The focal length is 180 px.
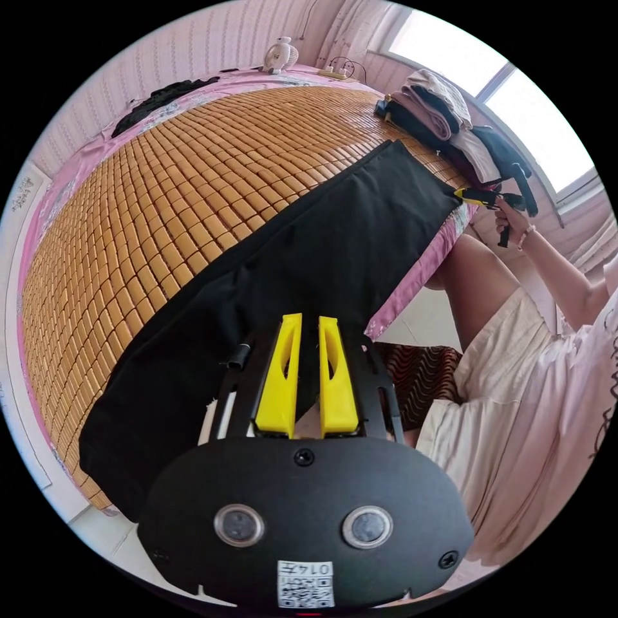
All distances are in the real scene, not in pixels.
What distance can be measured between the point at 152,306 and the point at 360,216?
39.2 cm

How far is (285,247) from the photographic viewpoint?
26.1cm

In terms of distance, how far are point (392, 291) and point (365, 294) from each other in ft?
0.205

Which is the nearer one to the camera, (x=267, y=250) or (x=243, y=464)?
(x=243, y=464)

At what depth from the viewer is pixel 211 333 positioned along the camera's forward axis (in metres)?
0.216

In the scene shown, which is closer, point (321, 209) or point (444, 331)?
point (321, 209)

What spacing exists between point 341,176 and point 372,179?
7.9cm

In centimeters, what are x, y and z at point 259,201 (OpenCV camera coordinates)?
(-9.8, -20.8, 28.7)

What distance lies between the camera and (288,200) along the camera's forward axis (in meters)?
0.299

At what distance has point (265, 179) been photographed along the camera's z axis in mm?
299

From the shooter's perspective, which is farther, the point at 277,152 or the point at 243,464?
the point at 277,152

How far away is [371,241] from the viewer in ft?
0.985

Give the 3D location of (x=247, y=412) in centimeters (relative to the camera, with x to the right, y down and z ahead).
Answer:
(-2.5, 3.8, 6.2)

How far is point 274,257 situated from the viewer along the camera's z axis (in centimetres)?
25.4

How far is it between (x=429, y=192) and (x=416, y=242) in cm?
24.1

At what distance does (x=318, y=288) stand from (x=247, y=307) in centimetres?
10.4

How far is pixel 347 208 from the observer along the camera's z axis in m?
0.304

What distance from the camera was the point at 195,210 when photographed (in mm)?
258

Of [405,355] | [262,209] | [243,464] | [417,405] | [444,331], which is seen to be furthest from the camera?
[444,331]

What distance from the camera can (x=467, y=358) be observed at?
29.5cm

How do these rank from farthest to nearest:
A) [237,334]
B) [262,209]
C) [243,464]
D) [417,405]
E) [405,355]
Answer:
[405,355] → [417,405] → [262,209] → [237,334] → [243,464]

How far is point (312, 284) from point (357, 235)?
0.126m

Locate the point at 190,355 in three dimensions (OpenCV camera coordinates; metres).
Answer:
(-0.161, 0.054, 0.206)
